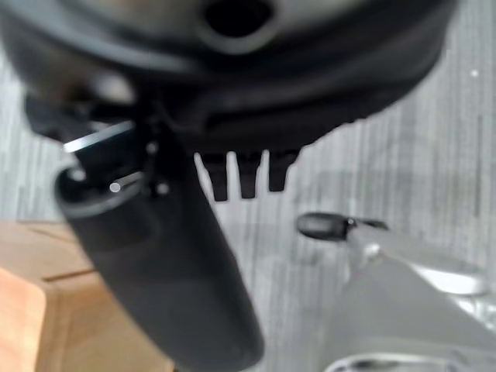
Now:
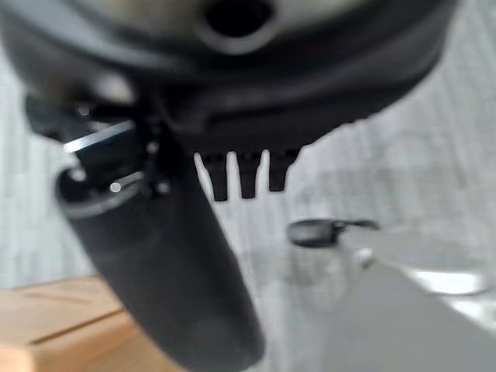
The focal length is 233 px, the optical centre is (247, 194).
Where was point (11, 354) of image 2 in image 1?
[21, 287]
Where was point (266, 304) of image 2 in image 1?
[257, 280]
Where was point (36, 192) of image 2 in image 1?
hidden
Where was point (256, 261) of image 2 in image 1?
[256, 239]
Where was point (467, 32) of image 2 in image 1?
out of view
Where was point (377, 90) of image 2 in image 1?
on the gripper
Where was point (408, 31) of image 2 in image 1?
on the gripper
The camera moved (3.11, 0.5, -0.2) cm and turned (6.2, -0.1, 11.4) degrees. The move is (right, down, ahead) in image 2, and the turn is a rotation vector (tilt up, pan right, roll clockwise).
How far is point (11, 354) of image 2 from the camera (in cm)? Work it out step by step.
In image 1: (21, 287)
Lens distortion: too large to triangulate
Estimated depth ≈ 23.1 cm
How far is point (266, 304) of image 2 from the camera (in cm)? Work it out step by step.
In image 1: (257, 280)
Lens distortion: small
Without the rotation = (257, 280) rotated by (-6.2, 0.1, -11.4) degrees = (278, 306)
Disparity in x = 278 - 266 = 12 px
Pixels from centre = 278 - 247 = 31 px
Depth = (focal length · move right - pixels from centre · move ahead) / disparity = (233 · 3.11 - 31 · (-0.2)) / 12 = (724.63 - (-6.2)) / 12 = 730.83 / 12 = 60.9 cm
